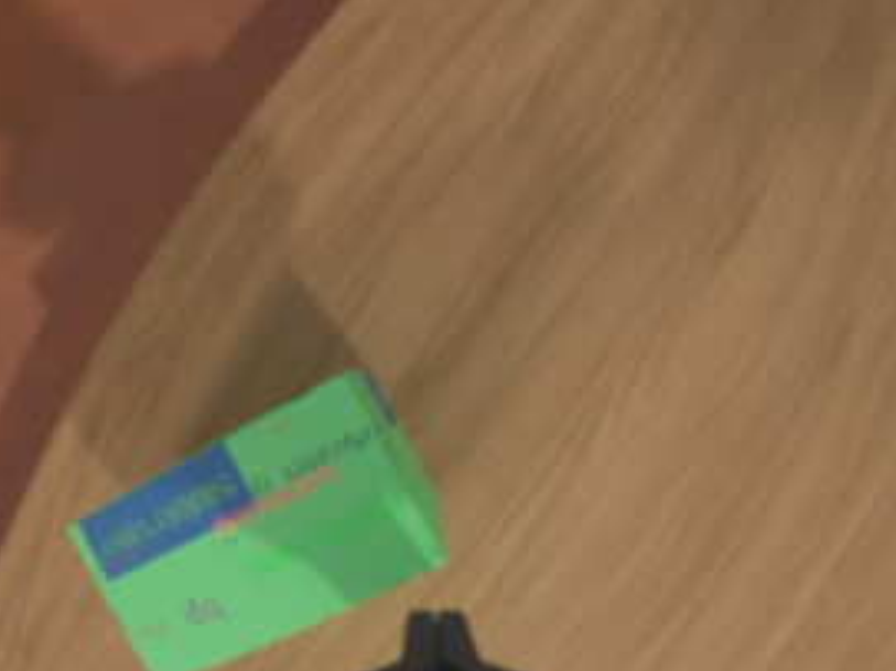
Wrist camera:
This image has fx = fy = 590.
For the hand to aim right at the box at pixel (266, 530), up or down according to its camera? Answer: up
how far left or right do the fingers have to go to be in line with the box
[cm] Answer: left by 4.9
Which one's closer to my fingers, the spot at pixel (259, 206) or the spot at pixel (239, 444)? Answer: spot at pixel (239, 444)
How much farther forward along the tool axis is the box than the fingertips (cm)? Digits only. Answer: 1.2
